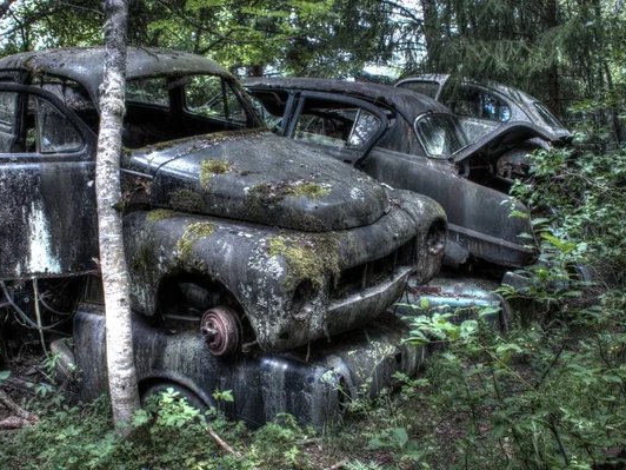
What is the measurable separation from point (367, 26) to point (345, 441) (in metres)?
7.38

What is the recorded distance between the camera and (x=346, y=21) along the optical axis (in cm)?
973

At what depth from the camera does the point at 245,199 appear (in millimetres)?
3838

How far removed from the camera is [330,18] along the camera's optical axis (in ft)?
33.0

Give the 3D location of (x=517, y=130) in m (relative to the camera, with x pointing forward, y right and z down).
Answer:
(6.38, 2.03, -1.04)

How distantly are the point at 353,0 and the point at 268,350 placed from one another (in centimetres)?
744

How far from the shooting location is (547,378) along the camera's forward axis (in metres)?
4.07

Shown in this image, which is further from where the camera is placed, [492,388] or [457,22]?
[457,22]

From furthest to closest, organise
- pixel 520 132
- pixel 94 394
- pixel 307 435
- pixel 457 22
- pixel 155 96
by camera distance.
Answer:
pixel 457 22
pixel 520 132
pixel 155 96
pixel 94 394
pixel 307 435

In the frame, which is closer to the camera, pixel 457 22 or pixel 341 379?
pixel 341 379

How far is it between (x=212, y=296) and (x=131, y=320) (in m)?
0.51

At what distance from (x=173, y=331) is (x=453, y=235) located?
11.5ft

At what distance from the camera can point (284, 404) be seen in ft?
12.0

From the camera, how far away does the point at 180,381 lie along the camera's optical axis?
154 inches

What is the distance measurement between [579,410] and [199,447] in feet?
6.72

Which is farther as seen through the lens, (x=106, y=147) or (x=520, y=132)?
(x=520, y=132)

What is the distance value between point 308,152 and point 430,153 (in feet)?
8.00

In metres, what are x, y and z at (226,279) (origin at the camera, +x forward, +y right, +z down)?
(3.49, -0.48, 0.25)

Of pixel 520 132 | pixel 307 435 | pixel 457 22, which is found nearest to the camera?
pixel 307 435

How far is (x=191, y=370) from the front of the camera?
3.88 meters

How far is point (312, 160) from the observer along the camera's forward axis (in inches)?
176

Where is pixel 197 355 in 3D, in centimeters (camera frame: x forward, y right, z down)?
(385, -70, 73)

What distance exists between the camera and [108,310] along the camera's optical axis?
357 cm
